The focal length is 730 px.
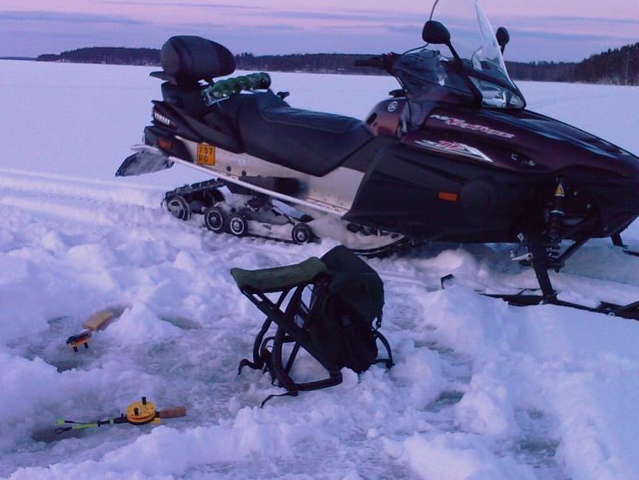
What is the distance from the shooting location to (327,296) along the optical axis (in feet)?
8.93

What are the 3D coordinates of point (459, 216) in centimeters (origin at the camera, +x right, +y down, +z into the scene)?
(72, -12, 377)

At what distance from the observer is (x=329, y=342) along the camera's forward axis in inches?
107

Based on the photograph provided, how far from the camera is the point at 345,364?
274cm

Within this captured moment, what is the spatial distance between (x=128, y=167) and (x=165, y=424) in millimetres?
3026

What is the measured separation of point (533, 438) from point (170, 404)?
4.08 ft

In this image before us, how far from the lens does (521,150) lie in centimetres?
355

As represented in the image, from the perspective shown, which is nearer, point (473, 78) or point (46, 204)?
point (473, 78)

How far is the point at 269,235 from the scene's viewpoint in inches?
182

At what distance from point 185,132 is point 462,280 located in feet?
7.05

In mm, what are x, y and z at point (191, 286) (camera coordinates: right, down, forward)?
(-627, 229, 3580)

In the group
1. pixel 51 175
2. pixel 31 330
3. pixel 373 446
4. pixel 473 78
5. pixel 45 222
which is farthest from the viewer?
pixel 51 175

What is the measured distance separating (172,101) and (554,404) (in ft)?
11.1

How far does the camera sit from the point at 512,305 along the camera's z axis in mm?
3479

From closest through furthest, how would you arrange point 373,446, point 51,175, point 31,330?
point 373,446
point 31,330
point 51,175

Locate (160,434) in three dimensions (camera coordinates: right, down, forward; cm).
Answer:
(-48, 59, 219)

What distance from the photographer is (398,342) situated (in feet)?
10.0

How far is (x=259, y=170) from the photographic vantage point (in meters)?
4.64

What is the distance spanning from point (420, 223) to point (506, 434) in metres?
1.72

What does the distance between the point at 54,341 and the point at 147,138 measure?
7.71 feet

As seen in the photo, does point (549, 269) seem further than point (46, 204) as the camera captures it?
No

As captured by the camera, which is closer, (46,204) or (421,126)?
(421,126)

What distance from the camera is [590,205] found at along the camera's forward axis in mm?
3531
